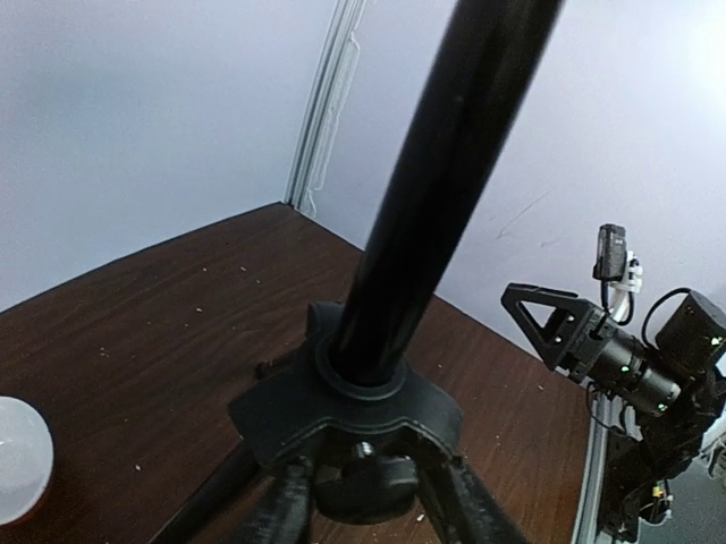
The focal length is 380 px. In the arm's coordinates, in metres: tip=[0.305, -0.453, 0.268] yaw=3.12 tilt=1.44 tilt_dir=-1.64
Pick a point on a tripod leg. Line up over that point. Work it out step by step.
Tripod leg: pixel (238, 473)
Going straight down, the gripper lands at: (377, 478)
Error right in the image: about -0.038 m
Error up in the image: about 0.001 m
Image right, in the arm's axes = (cos(yaw), sin(yaw)) = (cos(3.12), sin(3.12)) = (-1.000, 0.022)
Image up, in the arm's axes = (-sin(yaw), cos(yaw)) = (-0.022, -1.000)
Move = error right * image right + error up * image up = -0.038 * (-1.000, 0.022) + 0.001 * (-0.022, -1.000) = (0.038, -0.002) m
Target = tip + move = (0.305, -0.453) + (0.038, -0.002) = (0.343, -0.455) m
Length of the move = sqrt(0.038^2 + (-0.002)^2) = 0.038 m
Lined up before moving (within 0.02 m)? 0.038 >= 0.02, so no
